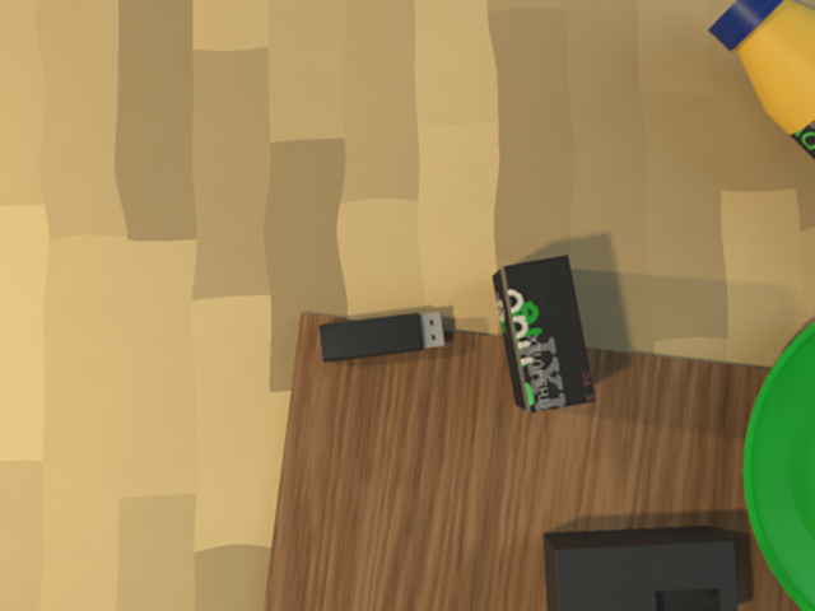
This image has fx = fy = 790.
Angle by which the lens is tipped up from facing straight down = 3 deg
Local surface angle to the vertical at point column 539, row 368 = 90 deg
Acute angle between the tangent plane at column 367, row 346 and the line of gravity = 88 deg
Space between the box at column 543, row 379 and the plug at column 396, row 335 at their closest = 0.024 m
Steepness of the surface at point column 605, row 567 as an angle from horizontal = 0 deg
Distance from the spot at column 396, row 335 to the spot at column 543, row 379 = 0.065 m
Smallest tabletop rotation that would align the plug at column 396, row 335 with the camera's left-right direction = 7 deg
